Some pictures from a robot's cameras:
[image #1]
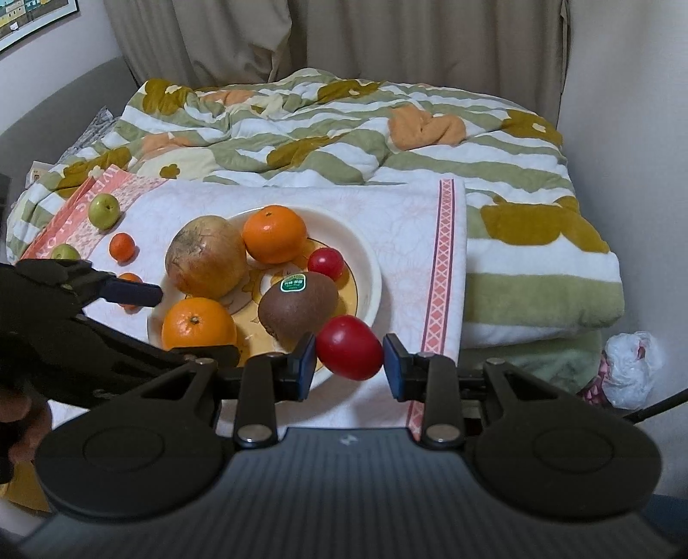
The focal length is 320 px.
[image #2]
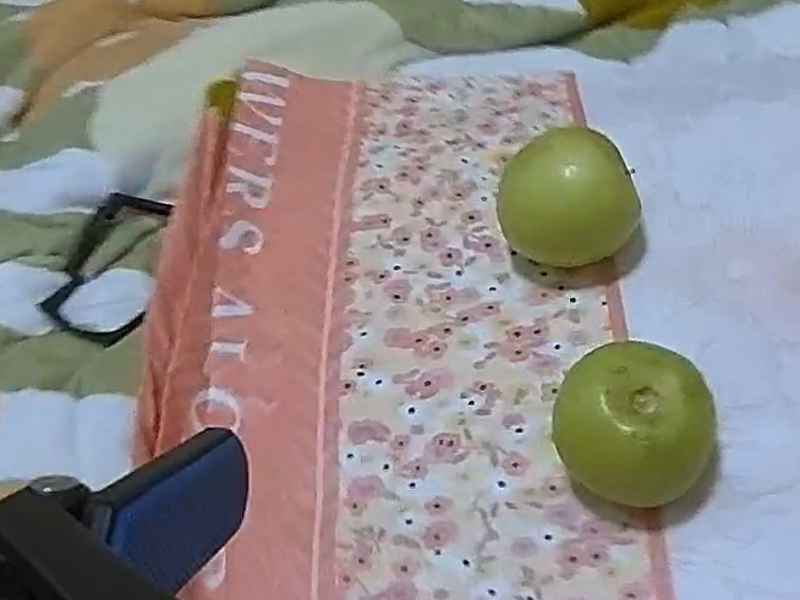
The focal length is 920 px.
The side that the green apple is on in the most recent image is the right.
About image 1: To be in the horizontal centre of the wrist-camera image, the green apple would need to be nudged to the right.
